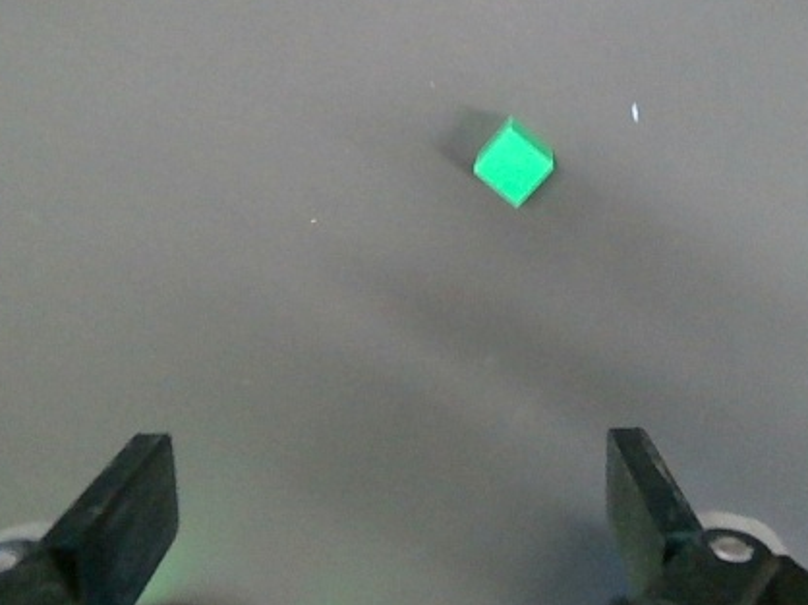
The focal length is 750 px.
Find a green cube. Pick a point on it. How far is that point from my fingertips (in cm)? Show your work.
Where the fingertips would meet: at (393, 481), depth ≈ 16.4 cm
Green cube: at (515, 165), depth ≈ 47.5 cm
Forward = object depth - fingertip depth = 47.5 - 16.4 = 31.1 cm
Right of the fingertips ≈ 5.7 cm
Down from the fingertips ≈ -8.3 cm
Distance = sqrt(forward^2 + right^2 + down^2) = sqrt(31.1^2 + 5.7^2 + (-8.3)^2) = 32.7 cm
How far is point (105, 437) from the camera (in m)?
0.590
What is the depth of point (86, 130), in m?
0.513
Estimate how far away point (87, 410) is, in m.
0.584
